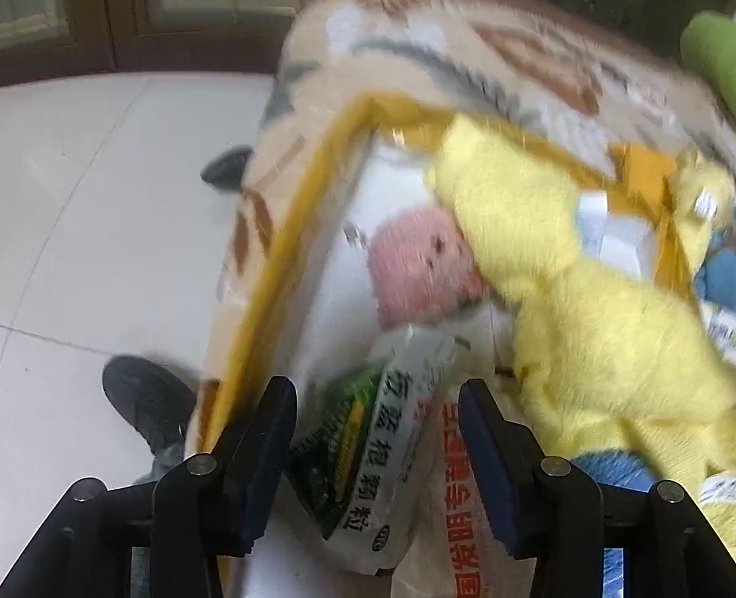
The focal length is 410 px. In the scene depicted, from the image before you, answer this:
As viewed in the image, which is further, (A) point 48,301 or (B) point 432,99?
(A) point 48,301

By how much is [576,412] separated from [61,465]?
662mm

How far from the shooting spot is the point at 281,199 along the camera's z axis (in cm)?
20.6

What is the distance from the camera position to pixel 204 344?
58.5 centimetres

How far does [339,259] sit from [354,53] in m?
0.206

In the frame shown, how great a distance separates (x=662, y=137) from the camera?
328 mm

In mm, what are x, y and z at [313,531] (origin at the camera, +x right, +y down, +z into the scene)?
(-19, 79, 122)

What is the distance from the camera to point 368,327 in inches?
6.50

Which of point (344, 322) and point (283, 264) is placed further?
point (344, 322)

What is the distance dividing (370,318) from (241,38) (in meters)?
1.018

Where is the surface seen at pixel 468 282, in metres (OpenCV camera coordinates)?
(0.039, -0.006, 0.157)

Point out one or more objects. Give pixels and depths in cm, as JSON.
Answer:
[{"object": "shoe", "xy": [149, 402], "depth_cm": 45.3}, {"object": "yellow towel", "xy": [599, 336], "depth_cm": 10.7}, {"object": "leaf-patterned blanket", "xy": [513, 51], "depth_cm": 31.7}, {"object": "green-white packet", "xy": [374, 448], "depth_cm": 11.5}, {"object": "pink plush", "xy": [420, 269], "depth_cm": 15.1}, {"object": "yellow-rimmed box", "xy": [308, 203], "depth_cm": 13.5}]

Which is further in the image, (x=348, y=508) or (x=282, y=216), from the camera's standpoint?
(x=282, y=216)

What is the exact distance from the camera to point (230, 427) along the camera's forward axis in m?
0.092

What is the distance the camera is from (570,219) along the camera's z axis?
0.438ft

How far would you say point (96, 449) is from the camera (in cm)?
47.4

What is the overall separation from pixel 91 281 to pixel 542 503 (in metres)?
0.743

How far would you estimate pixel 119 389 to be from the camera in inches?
18.20
